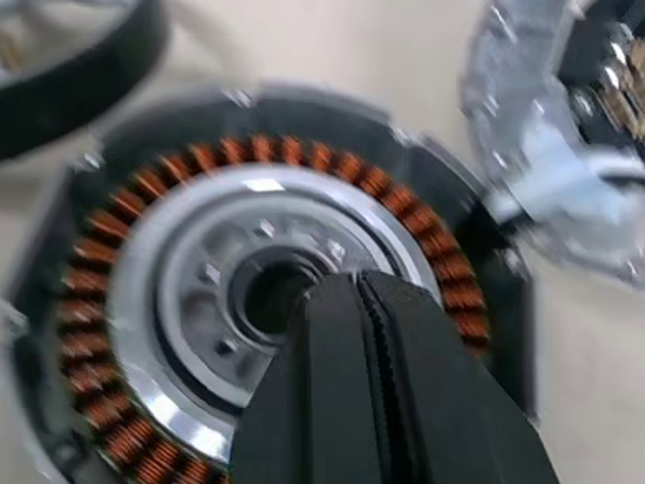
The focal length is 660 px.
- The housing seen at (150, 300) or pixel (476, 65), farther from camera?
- Pixel (476, 65).
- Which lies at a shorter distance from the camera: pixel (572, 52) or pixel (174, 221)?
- Pixel (174, 221).
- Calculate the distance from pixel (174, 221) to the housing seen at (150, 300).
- 1.5 centimetres.
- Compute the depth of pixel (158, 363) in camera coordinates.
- 10.3 centimetres.
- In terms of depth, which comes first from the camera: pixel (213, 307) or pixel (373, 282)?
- Pixel (373, 282).
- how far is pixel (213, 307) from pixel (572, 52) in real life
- 8.9 centimetres.
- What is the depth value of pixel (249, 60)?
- 18.3 centimetres.
